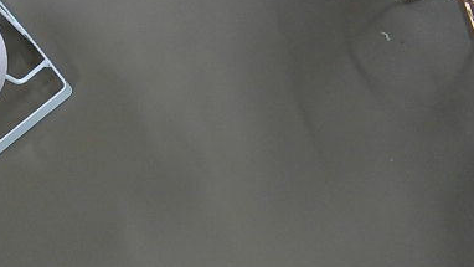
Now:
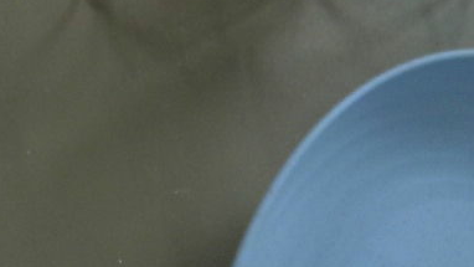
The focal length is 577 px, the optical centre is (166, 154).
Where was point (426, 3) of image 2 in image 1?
out of view
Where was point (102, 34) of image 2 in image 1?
out of view
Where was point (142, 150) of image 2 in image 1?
out of view
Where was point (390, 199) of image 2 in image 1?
out of view
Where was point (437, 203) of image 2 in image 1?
out of view
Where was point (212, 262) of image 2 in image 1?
out of view
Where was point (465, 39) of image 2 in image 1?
out of view
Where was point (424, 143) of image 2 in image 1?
out of view
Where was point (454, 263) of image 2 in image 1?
out of view
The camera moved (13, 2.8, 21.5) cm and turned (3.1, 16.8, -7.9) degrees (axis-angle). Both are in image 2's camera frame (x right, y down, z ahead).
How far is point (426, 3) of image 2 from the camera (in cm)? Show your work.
Match in image 1: out of view, so can't triangulate
Depth by eye: about 25.4 cm
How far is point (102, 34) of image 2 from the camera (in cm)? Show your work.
Match in image 1: out of view, so can't triangulate
Depth by eye: about 22.5 cm
